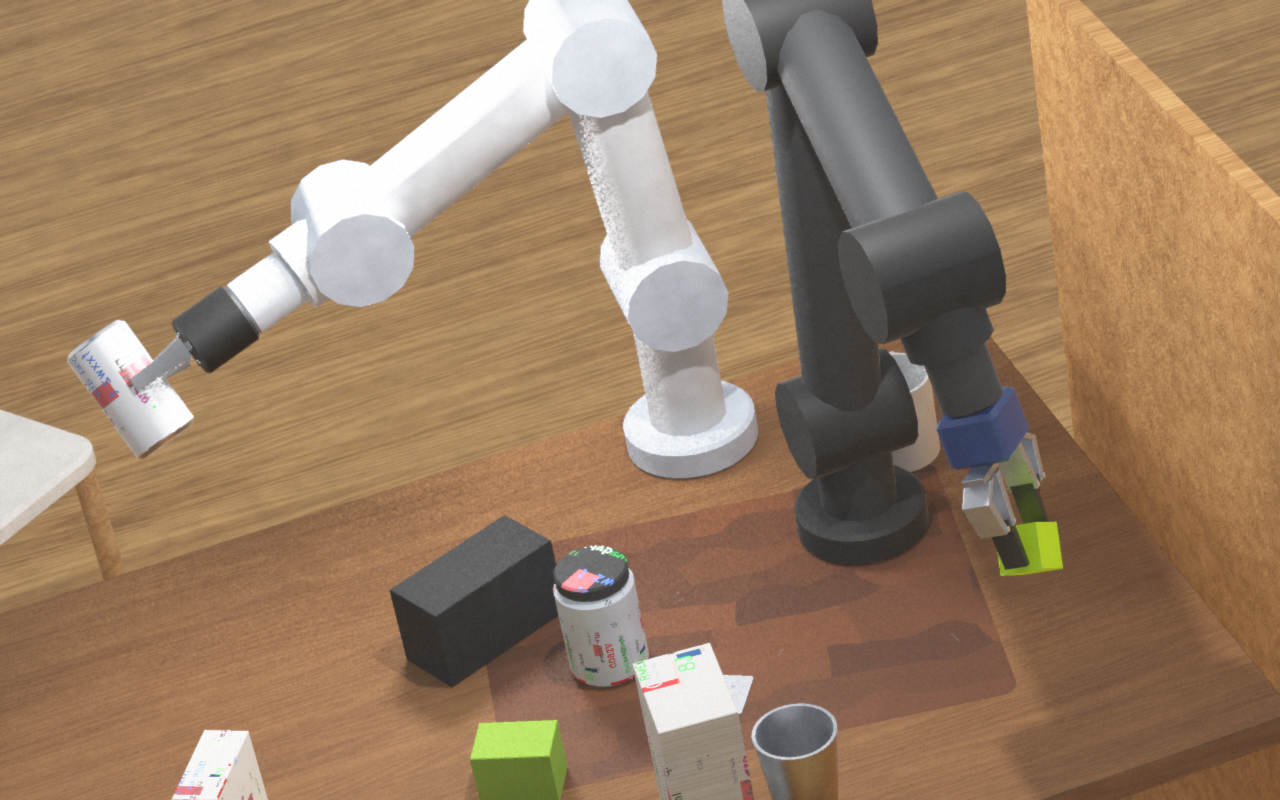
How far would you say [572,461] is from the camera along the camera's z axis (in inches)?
141.50

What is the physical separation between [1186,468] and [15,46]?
3123 mm

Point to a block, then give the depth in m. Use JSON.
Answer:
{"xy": [1038, 548], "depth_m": 2.929}

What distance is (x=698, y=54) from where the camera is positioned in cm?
570.6

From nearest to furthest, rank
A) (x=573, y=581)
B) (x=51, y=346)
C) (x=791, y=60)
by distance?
1. (x=791, y=60)
2. (x=573, y=581)
3. (x=51, y=346)

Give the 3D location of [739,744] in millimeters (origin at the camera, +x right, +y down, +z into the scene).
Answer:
(83, 288, 2975)

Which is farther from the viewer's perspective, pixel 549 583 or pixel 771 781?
pixel 549 583

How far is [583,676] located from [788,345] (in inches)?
68.60

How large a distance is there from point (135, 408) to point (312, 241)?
0.230m

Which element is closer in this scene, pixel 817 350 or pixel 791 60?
pixel 791 60

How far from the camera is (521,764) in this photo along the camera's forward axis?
3.138 metres

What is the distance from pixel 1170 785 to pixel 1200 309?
76.7cm

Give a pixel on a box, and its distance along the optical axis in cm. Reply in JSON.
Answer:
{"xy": [476, 600], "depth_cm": 330.2}

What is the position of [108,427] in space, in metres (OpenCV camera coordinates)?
(-0.759, 0.039, 5.074)

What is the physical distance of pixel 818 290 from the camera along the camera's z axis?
3.216 meters

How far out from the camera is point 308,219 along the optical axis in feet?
11.150

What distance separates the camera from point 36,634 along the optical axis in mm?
3495

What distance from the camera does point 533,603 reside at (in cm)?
335.5

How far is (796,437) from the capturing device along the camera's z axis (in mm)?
3344
